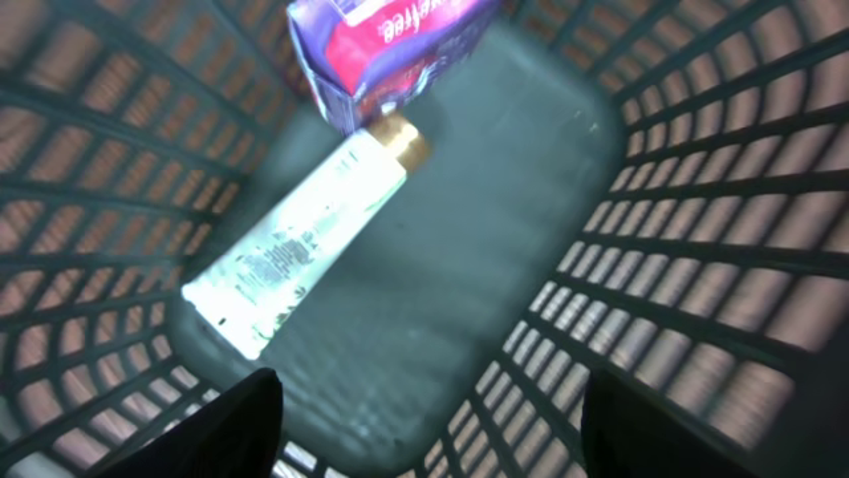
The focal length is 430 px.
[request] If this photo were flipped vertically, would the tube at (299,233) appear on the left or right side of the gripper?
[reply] left
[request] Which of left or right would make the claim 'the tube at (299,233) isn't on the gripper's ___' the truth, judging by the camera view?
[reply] right
